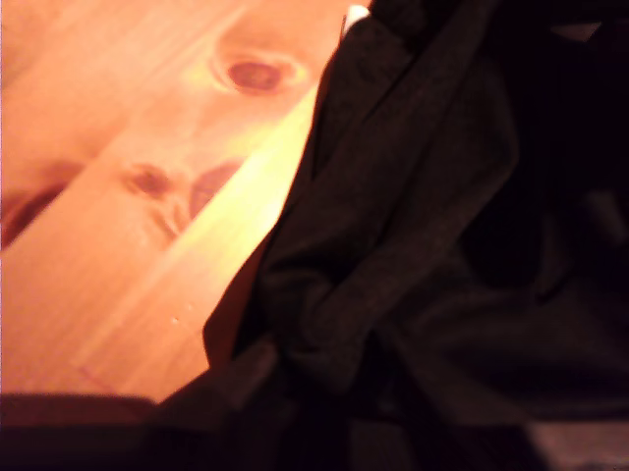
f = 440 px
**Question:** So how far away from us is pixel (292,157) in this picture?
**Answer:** 0.204 metres

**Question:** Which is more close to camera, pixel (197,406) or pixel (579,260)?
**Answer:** Pixel (197,406)

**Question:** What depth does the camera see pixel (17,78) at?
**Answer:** 0.196 metres

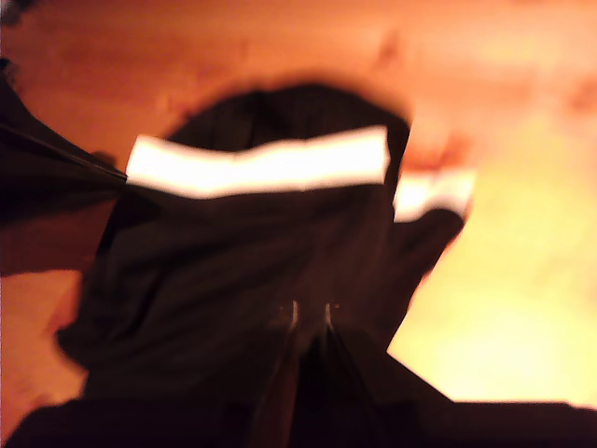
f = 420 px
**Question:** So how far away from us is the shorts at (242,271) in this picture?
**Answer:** 0.314 metres

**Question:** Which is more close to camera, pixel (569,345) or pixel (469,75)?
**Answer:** Pixel (569,345)

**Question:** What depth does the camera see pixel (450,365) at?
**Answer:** 0.270 metres

